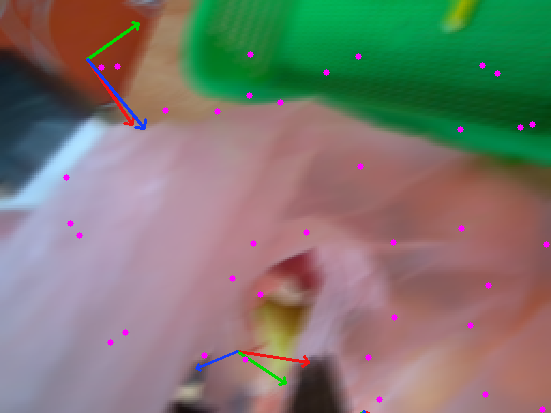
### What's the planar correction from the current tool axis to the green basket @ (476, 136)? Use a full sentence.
The horizontal and vertical correction to target the green basket @ (476, 136) is 90 millimetres right and 62 millimetres up.

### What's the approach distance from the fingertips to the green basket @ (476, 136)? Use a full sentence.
In the gripper's forward direction, the gap from the tips to the green basket @ (476, 136) measures 84 millimetres.

